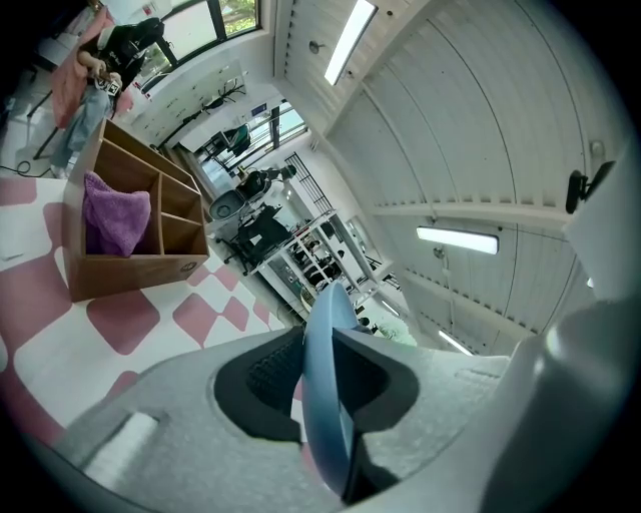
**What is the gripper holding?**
A blue plate-like disc

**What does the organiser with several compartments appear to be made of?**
The organiser appears to be made of wood.

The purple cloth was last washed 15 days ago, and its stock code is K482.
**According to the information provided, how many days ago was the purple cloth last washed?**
15 days

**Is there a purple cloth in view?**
Yes, a purple cloth is in view.

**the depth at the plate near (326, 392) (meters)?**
0.08 m

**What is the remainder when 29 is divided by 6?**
Five

